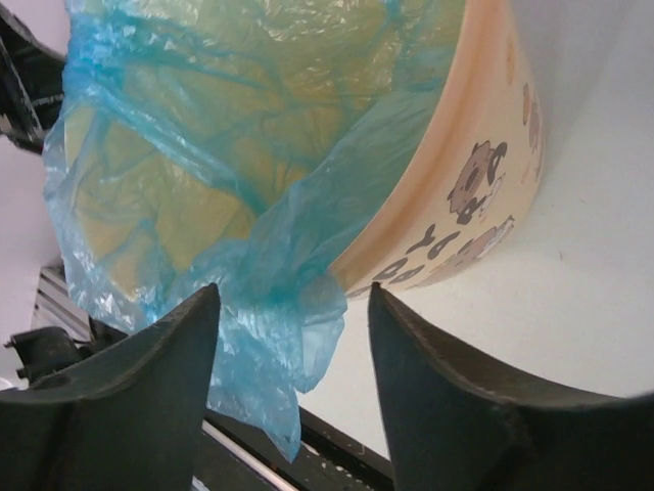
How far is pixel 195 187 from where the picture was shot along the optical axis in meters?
0.219

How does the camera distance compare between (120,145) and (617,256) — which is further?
(617,256)

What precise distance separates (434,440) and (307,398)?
1.247 feet

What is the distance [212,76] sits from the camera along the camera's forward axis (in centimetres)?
23.1

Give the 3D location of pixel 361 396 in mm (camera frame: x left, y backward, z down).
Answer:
(-31, -409, 139)

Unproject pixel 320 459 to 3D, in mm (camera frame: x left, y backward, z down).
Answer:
(7, -427, 208)

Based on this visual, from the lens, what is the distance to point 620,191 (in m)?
0.312

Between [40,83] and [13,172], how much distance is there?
507 mm

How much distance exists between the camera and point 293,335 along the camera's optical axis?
152 mm

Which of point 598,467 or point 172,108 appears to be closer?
point 598,467

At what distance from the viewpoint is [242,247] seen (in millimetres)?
162

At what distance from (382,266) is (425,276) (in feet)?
0.281

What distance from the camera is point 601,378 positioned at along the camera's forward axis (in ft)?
1.022

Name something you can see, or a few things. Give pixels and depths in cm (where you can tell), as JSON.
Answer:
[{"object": "bag", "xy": [228, 174]}, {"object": "lettered bin", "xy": [473, 153], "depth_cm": 16.3}]

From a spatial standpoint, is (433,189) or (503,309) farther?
(503,309)

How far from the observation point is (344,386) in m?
0.419

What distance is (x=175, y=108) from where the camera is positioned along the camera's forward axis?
0.229 meters

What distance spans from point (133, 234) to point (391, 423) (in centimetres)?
15.6
